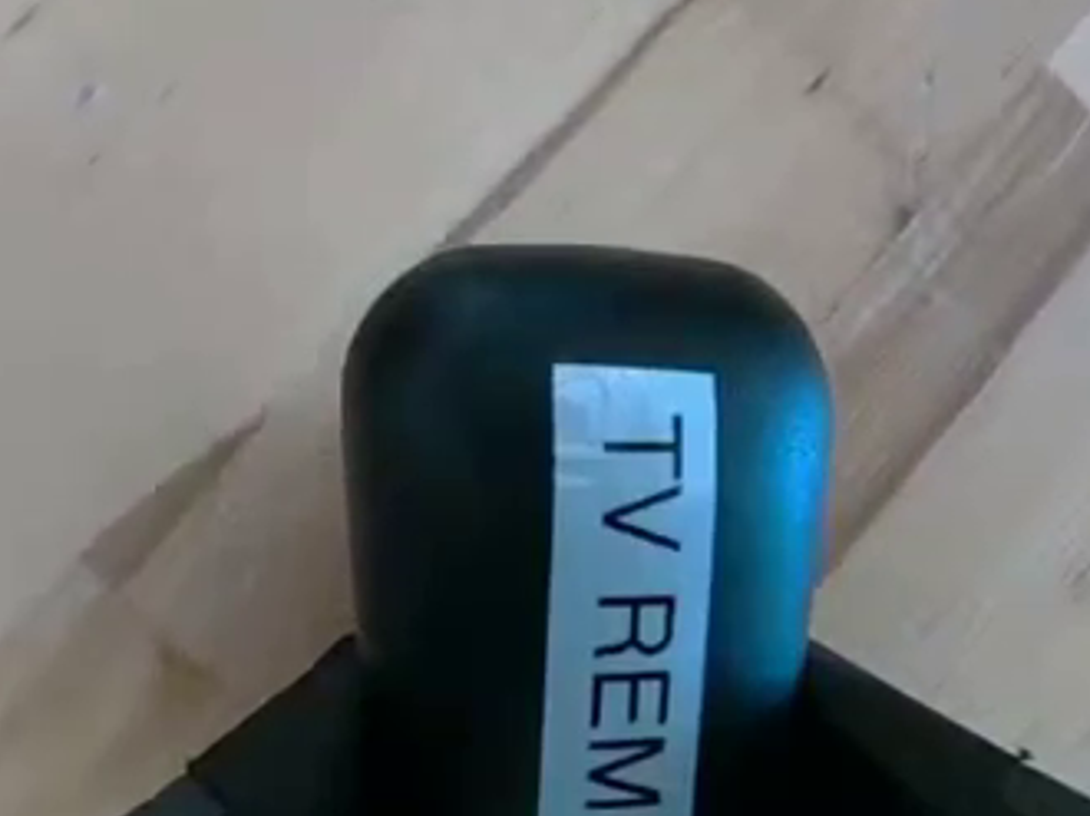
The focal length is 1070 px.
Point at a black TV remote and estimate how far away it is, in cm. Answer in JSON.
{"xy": [589, 629], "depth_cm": 7.6}
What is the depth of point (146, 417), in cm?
9.8
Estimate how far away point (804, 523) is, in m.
0.081
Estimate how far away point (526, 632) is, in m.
0.076
